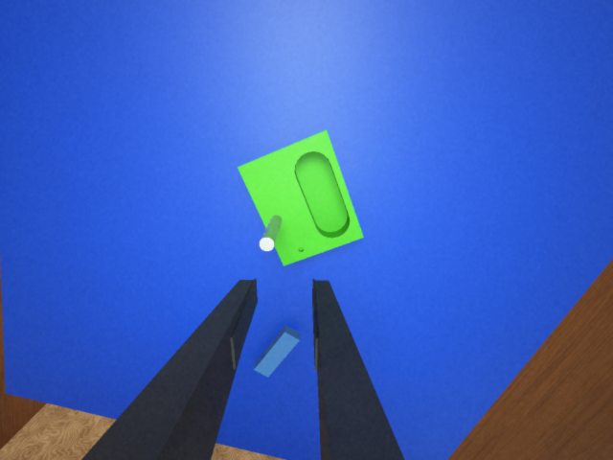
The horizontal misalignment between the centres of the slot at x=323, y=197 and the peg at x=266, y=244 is 48 mm.
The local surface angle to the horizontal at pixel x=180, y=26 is 0°.
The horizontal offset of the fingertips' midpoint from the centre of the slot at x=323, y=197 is 32 mm.
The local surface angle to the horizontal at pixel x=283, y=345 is 0°.
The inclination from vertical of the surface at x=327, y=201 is 90°.
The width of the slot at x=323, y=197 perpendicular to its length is 32 mm.
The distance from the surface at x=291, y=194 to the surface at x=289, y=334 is 166 mm.
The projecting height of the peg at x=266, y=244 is 59 mm.
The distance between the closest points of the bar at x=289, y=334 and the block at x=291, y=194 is 89 mm.
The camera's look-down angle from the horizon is 71°.
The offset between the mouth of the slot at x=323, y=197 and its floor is 17 mm.
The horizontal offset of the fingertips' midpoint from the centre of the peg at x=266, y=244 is 18 mm.
